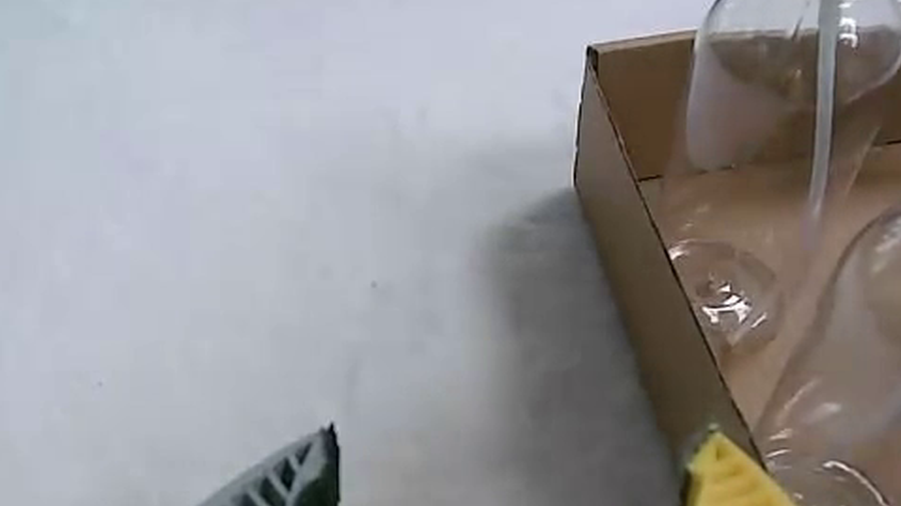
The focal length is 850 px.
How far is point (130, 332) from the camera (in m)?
0.280
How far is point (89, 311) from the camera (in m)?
0.287
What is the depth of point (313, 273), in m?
0.289
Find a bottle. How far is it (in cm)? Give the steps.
Pixel: (800, 49)
Opposite edges: (695, 50), (882, 114)
Size in the image = sqrt((882 - 695)**2 + (114 - 50)**2) = 198 px
Actual size ~ 4.3 cm
Depth = focal length * actual size / size in the image = 850 * 4.3 / 198 = 18.5 cm
